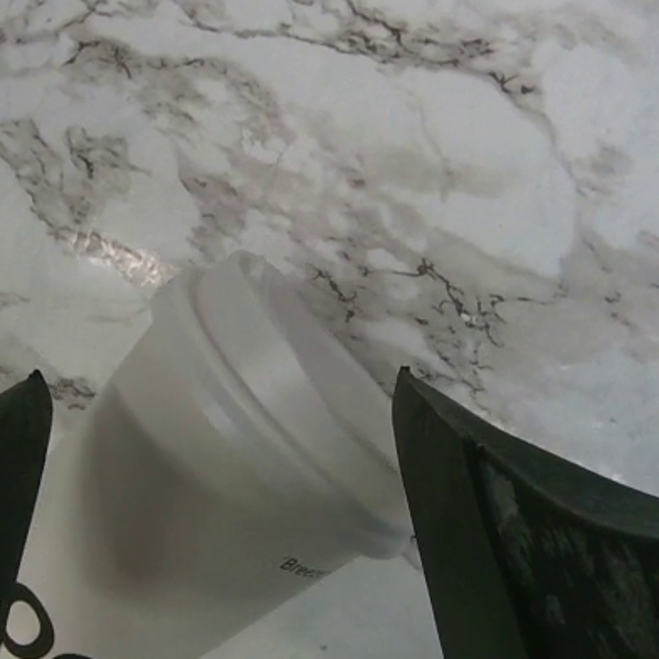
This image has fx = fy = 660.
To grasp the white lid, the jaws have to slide right.
